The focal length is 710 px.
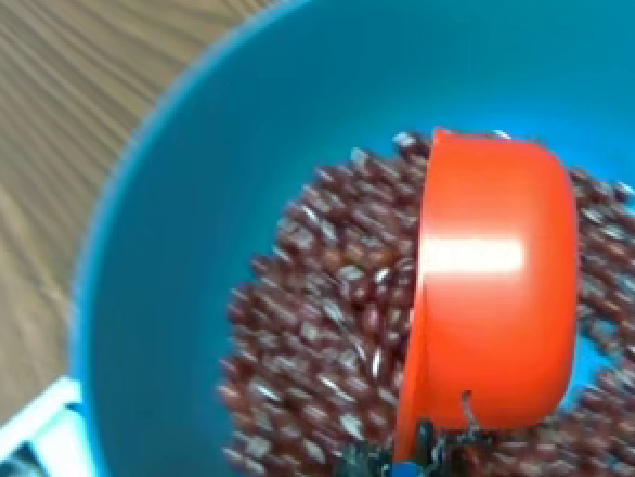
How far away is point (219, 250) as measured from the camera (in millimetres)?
186

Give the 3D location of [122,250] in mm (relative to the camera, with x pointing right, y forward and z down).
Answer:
(-41, 159, 2)

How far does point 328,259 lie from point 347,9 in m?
0.065

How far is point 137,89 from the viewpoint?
1.022ft

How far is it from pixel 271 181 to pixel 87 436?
86mm

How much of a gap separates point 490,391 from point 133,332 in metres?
0.077

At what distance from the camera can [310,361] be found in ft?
0.573

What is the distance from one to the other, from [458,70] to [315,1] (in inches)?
1.84

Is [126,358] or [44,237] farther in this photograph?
[44,237]

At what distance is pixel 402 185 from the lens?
0.661 ft

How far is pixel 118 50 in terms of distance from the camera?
0.325 metres

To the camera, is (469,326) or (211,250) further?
(211,250)

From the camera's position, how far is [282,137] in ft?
0.637

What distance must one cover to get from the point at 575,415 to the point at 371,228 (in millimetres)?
72

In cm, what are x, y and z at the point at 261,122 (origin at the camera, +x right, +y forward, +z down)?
(-1.4, 18.7, -3.0)

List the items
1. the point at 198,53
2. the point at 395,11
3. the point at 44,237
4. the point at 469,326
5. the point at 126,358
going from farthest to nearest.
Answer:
1. the point at 198,53
2. the point at 44,237
3. the point at 395,11
4. the point at 126,358
5. the point at 469,326

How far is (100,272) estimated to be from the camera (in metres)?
0.152

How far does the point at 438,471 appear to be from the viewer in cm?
8.0

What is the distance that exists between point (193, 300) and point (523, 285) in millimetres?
87

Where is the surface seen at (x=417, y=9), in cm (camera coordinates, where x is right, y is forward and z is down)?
(2.6, 18.0, -6.0)

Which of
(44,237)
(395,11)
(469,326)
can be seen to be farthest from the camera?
(44,237)

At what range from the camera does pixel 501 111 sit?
0.204 m

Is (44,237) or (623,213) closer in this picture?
(623,213)
